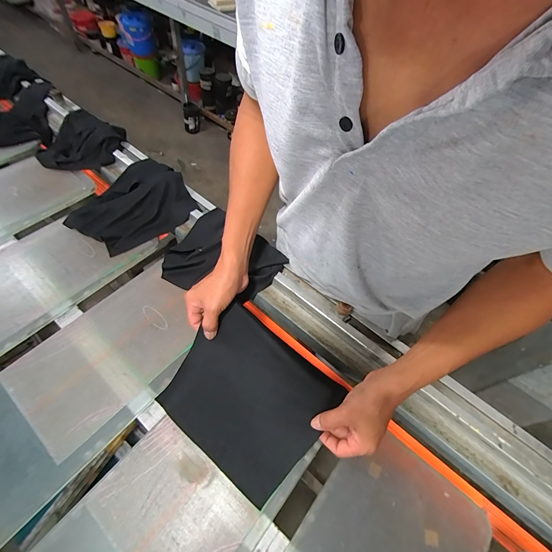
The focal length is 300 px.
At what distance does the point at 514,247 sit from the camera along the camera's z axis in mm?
240

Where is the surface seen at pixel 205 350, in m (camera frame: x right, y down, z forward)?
(-0.111, 0.118, 0.479)

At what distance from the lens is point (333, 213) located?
31.4cm

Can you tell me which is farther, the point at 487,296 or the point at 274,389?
the point at 274,389

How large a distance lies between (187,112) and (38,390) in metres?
1.855

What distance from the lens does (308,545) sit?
36.4 centimetres

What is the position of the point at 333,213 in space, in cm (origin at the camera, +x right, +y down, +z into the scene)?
(6.0, -6.4, 31.4)

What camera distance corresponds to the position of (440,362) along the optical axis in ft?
1.218

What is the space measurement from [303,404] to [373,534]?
170mm

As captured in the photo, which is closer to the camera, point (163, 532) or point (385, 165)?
point (385, 165)

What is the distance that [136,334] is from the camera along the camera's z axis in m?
0.490

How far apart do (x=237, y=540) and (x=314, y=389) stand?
199 millimetres

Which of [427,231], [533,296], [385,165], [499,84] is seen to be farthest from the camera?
[533,296]

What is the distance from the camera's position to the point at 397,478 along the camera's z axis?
1.353ft

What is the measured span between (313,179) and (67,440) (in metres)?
0.453

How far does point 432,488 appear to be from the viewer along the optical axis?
16.07 inches

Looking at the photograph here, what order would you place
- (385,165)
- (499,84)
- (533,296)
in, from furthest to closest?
(533,296)
(385,165)
(499,84)

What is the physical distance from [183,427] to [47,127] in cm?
81.0

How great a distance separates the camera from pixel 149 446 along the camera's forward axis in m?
0.408

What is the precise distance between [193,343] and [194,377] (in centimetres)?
5.5

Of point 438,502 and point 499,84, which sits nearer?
point 499,84

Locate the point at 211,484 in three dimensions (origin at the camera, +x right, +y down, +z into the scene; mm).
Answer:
(-84, 270, 392)

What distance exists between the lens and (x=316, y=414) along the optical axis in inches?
16.96
